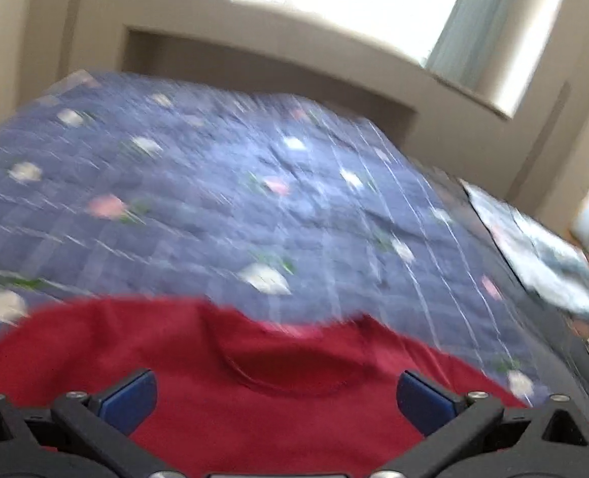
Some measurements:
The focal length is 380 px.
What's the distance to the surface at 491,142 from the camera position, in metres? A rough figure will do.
The surface at 491,142 sits about 1.69 metres away.
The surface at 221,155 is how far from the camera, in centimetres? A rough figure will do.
Looks like 68 centimetres.
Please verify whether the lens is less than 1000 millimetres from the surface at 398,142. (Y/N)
N
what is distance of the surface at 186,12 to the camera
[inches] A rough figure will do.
Close to 52 inches.
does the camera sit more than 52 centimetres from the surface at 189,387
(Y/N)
N
